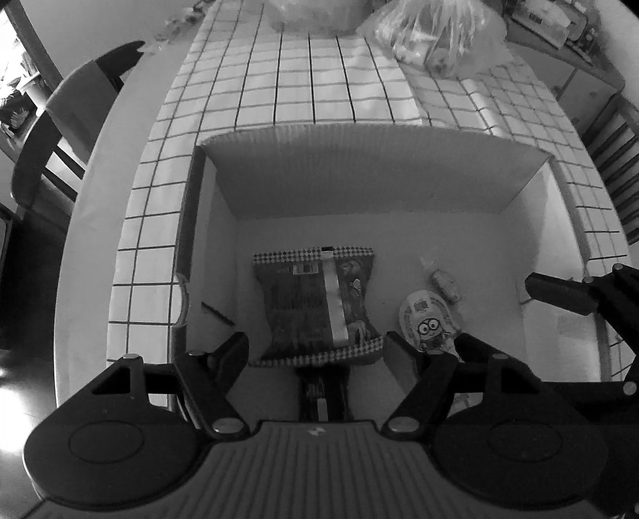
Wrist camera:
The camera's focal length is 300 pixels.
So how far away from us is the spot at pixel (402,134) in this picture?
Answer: About 0.181 m
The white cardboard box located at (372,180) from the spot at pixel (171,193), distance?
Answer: About 0.208 m
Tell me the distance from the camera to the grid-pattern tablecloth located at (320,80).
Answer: About 0.347 m
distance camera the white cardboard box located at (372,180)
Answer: About 0.225 m
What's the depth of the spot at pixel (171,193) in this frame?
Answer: About 0.287 m
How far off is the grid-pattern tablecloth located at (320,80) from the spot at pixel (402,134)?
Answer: About 0.238 m
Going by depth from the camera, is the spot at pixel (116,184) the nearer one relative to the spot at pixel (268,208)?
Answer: No
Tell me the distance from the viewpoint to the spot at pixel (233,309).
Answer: About 0.230 m
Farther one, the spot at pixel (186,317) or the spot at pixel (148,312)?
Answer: The spot at pixel (148,312)
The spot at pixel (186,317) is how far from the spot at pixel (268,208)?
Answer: About 0.135 m
